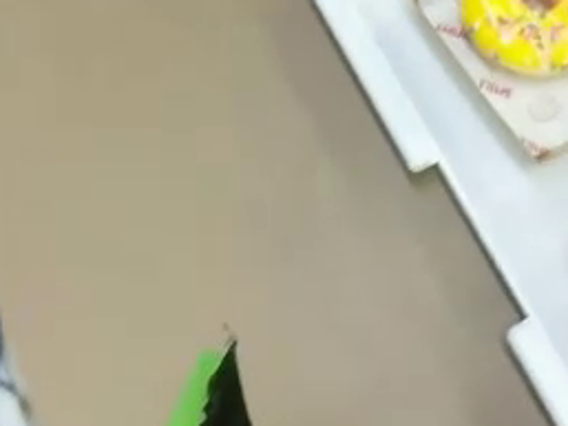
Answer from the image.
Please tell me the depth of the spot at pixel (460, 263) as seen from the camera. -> Estimated at 43.3cm.
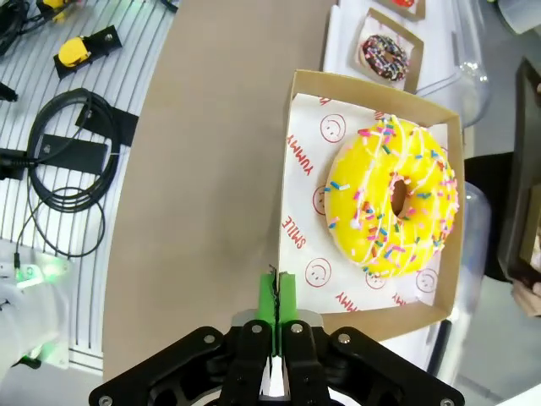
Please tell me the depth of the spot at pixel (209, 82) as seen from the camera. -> Estimated at 42.2cm.
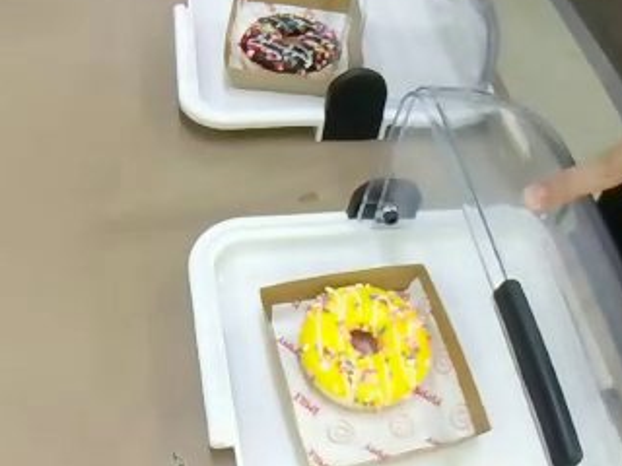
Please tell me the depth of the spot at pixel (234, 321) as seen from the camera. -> Estimated at 50.5cm.
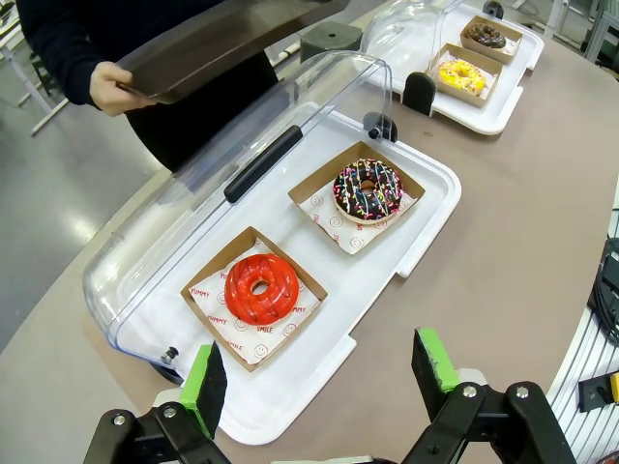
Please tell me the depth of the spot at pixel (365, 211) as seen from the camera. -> Estimated at 44.8cm.
